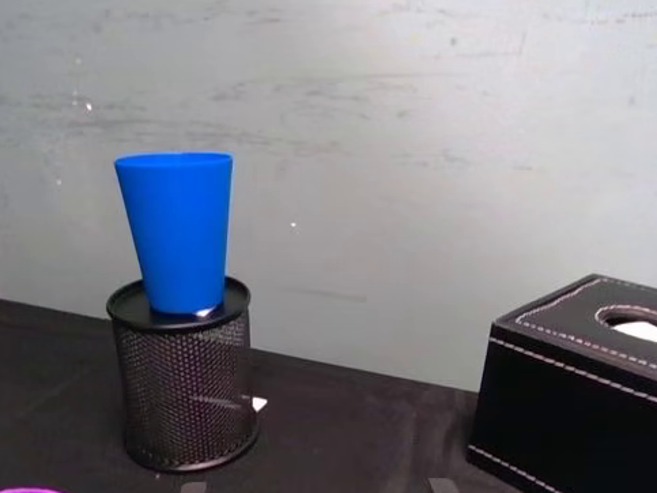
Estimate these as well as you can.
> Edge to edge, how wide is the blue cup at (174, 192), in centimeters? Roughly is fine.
5 centimeters
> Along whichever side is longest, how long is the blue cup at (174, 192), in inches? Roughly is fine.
4 inches
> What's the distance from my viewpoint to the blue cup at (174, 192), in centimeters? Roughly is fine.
26 centimeters
